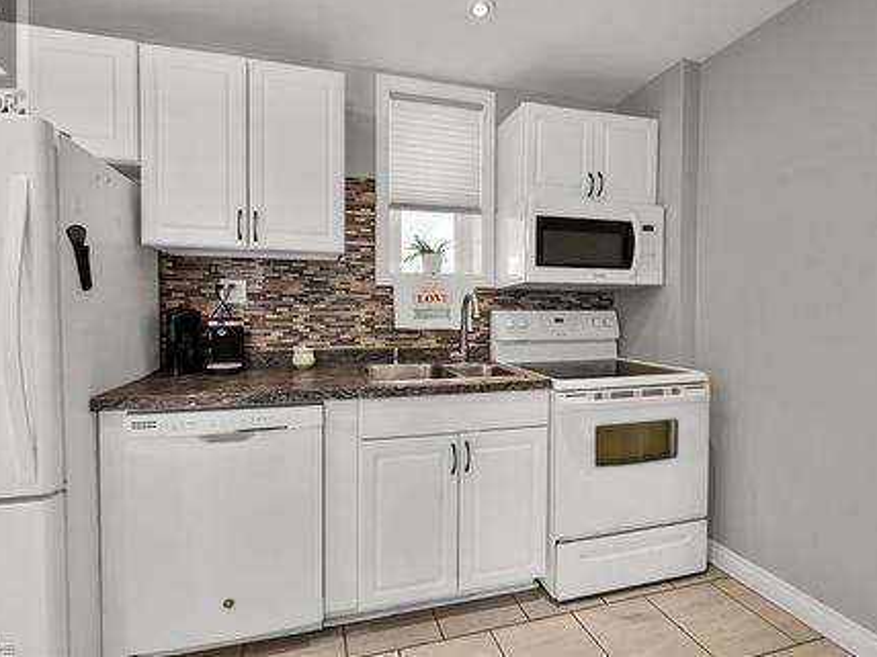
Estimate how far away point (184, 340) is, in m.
1.93
